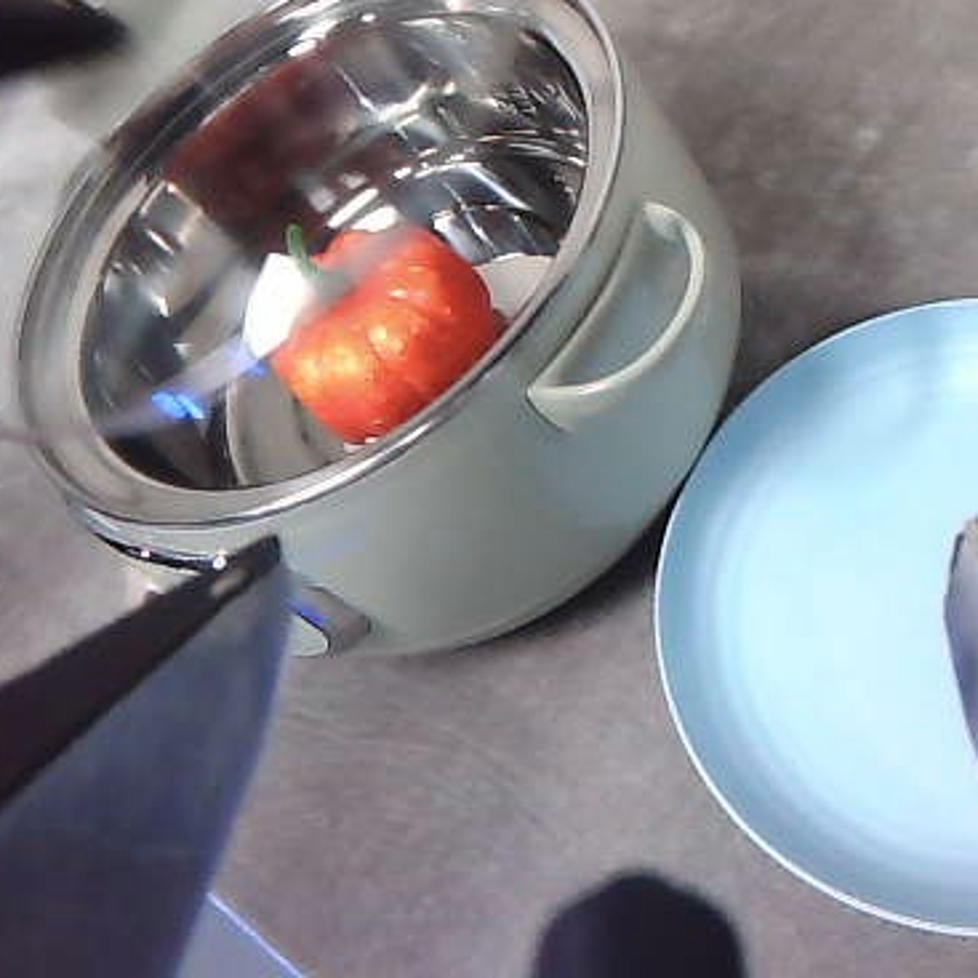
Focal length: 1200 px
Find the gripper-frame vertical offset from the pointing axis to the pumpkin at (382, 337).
77 mm down
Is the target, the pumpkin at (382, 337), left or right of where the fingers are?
Left
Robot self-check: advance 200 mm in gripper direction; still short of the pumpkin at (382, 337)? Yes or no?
Yes
